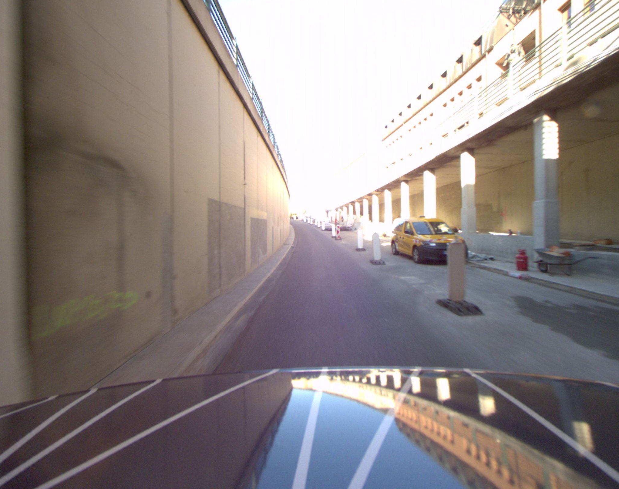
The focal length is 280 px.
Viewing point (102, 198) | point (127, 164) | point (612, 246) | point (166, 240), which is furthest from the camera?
point (612, 246)

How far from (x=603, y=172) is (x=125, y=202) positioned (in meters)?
15.6

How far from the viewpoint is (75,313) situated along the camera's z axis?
8.44ft

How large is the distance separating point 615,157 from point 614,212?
2.10 meters

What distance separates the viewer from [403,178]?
19071 millimetres

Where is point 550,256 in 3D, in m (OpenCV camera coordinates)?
(6.66, 0.34, 7.27)

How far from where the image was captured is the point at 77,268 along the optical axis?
258cm

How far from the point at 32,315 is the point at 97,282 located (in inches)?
24.7

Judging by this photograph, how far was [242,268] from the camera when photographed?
309 inches

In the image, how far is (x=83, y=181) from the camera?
2.61 meters

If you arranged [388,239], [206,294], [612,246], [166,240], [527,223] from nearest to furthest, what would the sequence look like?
[166,240] < [206,294] < [612,246] < [527,223] < [388,239]

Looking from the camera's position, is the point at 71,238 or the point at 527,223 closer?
the point at 71,238

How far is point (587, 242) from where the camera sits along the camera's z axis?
11031mm

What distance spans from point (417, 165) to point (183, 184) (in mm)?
14761

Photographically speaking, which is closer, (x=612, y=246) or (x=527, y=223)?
(x=612, y=246)

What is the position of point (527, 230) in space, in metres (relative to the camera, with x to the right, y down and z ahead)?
(11.83, -0.76, 14.20)

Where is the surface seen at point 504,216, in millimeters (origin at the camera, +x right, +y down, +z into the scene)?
(11824, -1694, 15938)

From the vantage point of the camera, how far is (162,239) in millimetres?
3894

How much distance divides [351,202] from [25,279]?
38.1m

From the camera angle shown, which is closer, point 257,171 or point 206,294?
point 206,294

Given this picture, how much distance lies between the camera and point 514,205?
49.6ft

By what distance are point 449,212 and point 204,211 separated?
21.9 metres

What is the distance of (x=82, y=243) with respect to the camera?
8.61 feet
